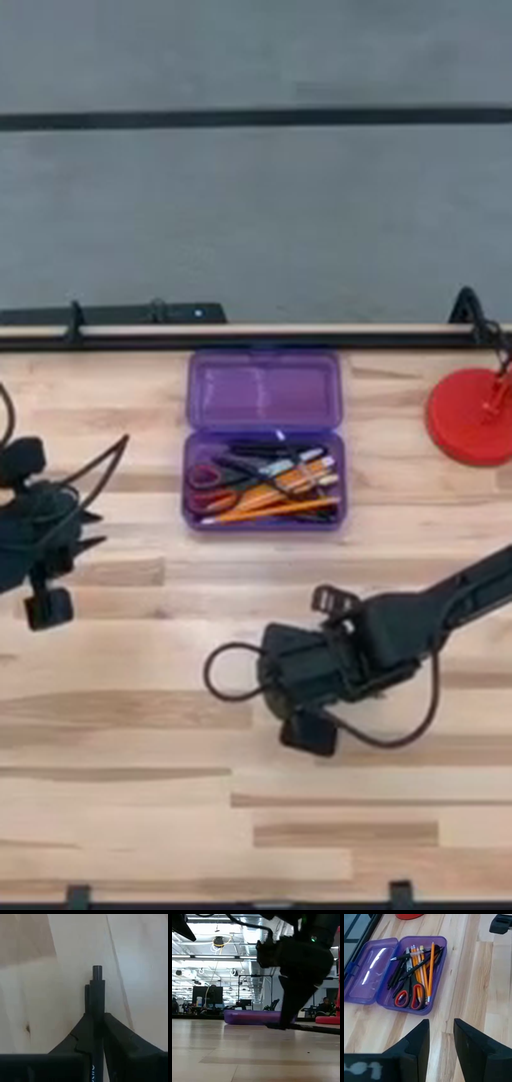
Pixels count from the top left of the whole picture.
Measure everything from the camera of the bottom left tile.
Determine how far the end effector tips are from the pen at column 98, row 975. Looks like 3.0 cm.
